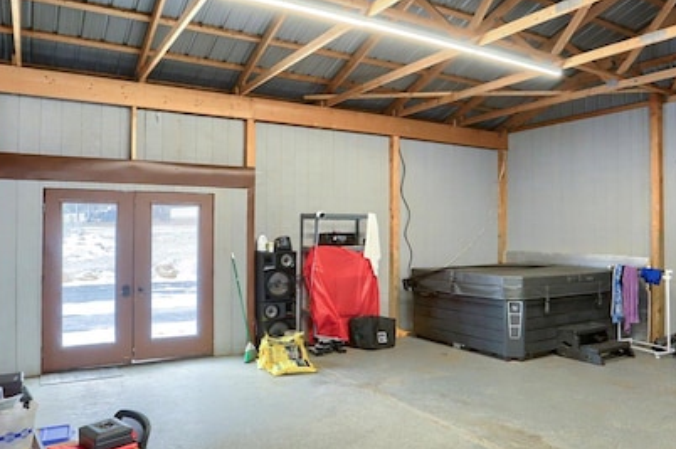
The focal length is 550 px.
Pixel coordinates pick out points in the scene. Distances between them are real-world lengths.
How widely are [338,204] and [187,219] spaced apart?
228 cm

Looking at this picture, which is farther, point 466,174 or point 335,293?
point 466,174

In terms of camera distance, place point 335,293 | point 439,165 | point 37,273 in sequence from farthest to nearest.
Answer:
point 439,165, point 335,293, point 37,273

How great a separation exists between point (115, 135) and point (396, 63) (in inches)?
149

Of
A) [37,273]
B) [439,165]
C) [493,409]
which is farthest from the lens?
[439,165]

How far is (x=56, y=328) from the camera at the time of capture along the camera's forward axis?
6.65 metres

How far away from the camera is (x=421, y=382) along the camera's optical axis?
19.6ft

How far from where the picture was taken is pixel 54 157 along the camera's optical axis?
664 centimetres

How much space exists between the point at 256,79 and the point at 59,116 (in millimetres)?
2378

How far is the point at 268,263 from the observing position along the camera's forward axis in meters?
7.34

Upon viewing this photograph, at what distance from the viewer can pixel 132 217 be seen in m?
6.98

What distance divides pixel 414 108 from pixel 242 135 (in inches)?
109

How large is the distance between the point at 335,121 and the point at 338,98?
434mm

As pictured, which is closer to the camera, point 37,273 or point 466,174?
point 37,273

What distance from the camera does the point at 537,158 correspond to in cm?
933

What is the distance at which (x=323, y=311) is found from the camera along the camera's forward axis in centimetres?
782

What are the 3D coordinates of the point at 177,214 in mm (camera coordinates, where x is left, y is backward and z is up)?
(2025, -7257, 135)

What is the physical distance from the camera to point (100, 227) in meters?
6.87

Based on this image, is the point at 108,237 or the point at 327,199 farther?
the point at 327,199

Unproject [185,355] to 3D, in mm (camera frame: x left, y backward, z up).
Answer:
(1916, -7266, -1671)

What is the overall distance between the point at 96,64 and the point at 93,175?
1.48 metres

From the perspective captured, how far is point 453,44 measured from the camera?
5256 millimetres

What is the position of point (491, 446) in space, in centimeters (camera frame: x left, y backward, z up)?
(-118, -413, -170)
